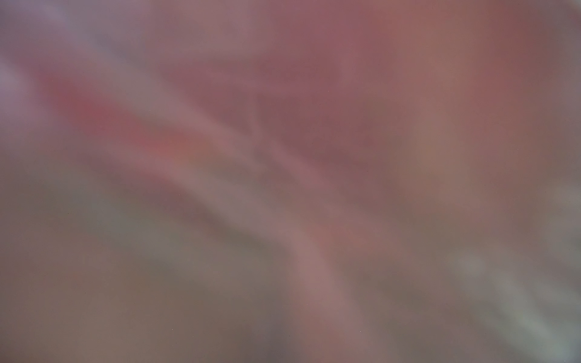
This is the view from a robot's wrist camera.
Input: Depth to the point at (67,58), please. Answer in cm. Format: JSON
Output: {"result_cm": 13.1}
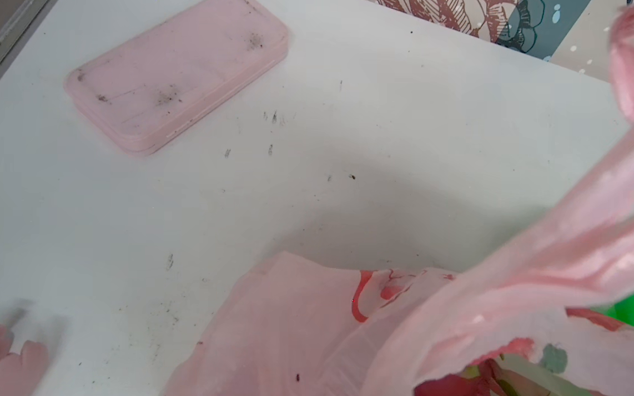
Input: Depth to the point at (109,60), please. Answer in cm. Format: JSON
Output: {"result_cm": 35.9}
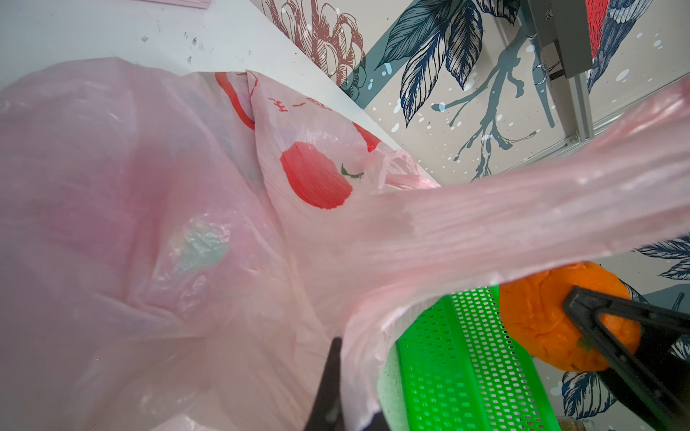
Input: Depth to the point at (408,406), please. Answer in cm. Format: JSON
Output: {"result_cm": 28.2}
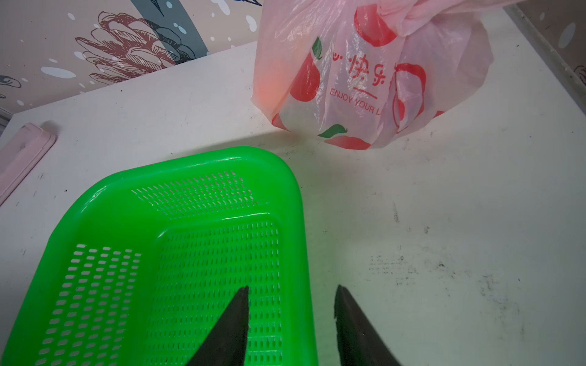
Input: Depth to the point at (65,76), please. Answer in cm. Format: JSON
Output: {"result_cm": 49.5}
